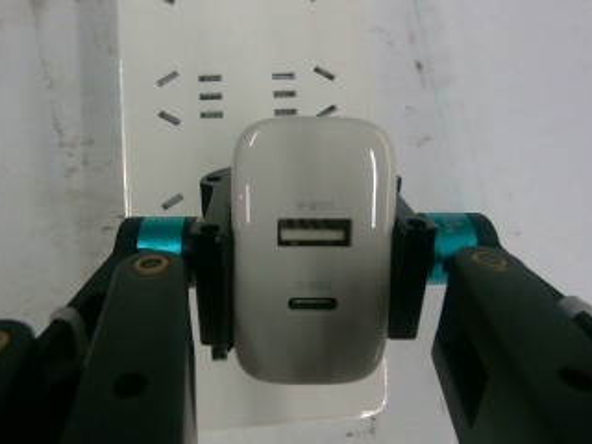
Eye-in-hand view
Of the strip @ x=243, y=56 and pixel x=134, y=328, the one in front from the camera's view is pixel x=134, y=328.
Out of pixel x=36, y=237 and the white USB charger @ x=309, y=250, closest to the camera is the white USB charger @ x=309, y=250.
Of pixel x=287, y=308 and pixel x=431, y=143, the more distant from the viewpoint is pixel x=431, y=143.
Ranking pixel x=285, y=234 and pixel x=106, y=252 by depth, the farther comes out as pixel x=106, y=252.
The camera is separated from pixel x=520, y=91 by 18.0 cm.
